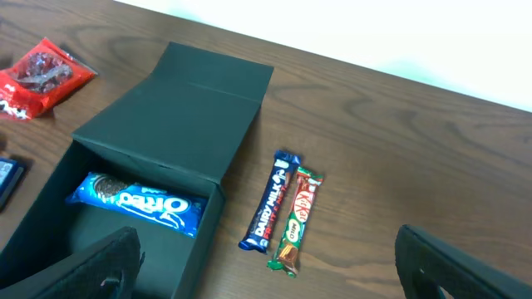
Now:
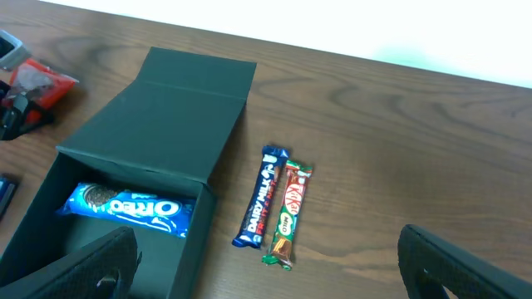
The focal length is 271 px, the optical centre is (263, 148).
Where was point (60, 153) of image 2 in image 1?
[74, 141]
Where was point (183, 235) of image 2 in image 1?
[190, 233]
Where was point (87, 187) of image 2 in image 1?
[98, 177]
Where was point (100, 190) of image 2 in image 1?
[111, 181]
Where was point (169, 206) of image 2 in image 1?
[178, 203]
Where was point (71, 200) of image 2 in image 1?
[80, 189]
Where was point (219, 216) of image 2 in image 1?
[227, 217]
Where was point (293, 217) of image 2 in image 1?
[302, 224]
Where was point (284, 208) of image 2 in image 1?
[293, 214]
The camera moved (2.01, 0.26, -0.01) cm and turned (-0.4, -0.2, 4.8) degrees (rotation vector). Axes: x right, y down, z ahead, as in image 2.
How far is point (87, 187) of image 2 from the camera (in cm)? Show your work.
In image 1: (98, 177)
Lens distortion: small
Corrected for the turn = (98, 177) rotated by (0.4, 0.2, -4.8) degrees = (102, 189)
Parallax in x = 102 − 87 = 15 px
Pixels from centre = 102 − 263 = -161 px
Depth = (focal length × move right − pixels from centre × move ahead) ÷ parallax = (271 × 2.01 − (-161) × (-0.01)) ÷ 15 = (544.71 − 1.61) ÷ 15 = 543.1 ÷ 15 = 36.2 cm
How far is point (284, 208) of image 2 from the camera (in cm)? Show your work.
In image 1: (293, 214)
Lens distortion: small
Corrected for the turn = (293, 214) rotated by (0.4, 0.2, -4.8) degrees = (299, 209)
Parallax in x = 299 − 284 = 15 px
Pixels from centre = 299 − 263 = 36 px
Depth = (focal length × move right − pixels from centre × move ahead) ÷ parallax = (271 × 2.01 − 36 × (-0.01)) ÷ 15 = (544.71 − (-0.36)) ÷ 15 = 545.07 ÷ 15 = 36.3 cm
